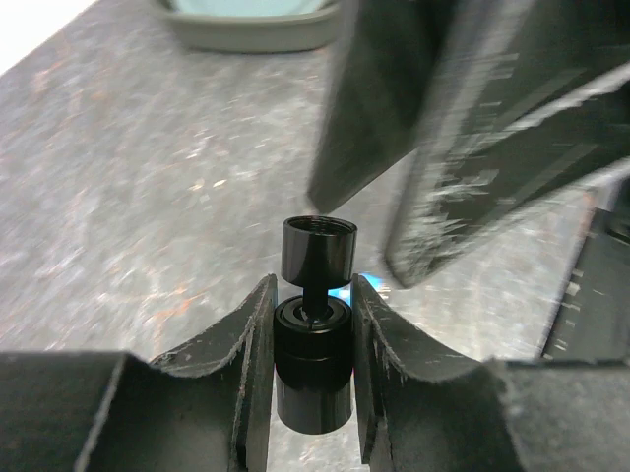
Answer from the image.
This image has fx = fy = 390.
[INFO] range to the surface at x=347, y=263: 12.2 centimetres
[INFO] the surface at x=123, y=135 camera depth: 44.6 centimetres
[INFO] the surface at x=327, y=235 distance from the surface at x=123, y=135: 42.2 centimetres
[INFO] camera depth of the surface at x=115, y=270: 37.6 centimetres
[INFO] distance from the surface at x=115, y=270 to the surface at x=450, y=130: 37.4 centimetres
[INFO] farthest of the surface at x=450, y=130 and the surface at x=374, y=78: the surface at x=374, y=78
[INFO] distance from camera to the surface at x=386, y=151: 16.2 centimetres
